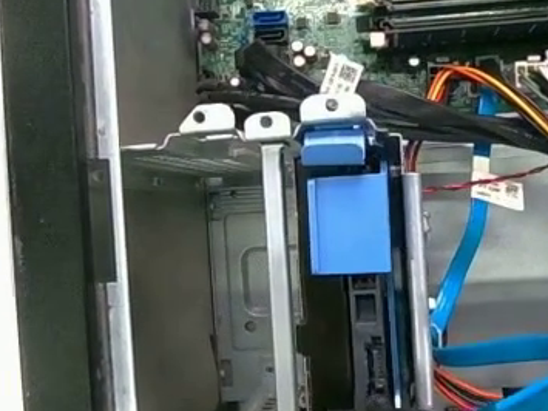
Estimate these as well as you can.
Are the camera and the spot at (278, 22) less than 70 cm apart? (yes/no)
Yes
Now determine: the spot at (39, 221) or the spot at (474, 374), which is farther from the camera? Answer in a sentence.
Of the spot at (39, 221) and the spot at (474, 374), the one farther from the camera is the spot at (474, 374).
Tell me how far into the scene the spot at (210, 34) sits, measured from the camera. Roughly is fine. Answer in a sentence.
The camera is separated from the spot at (210, 34) by 30 cm.
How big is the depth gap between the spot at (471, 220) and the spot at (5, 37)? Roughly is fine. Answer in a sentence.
In this image, the spot at (471, 220) is behind the spot at (5, 37) by roughly 8 cm.
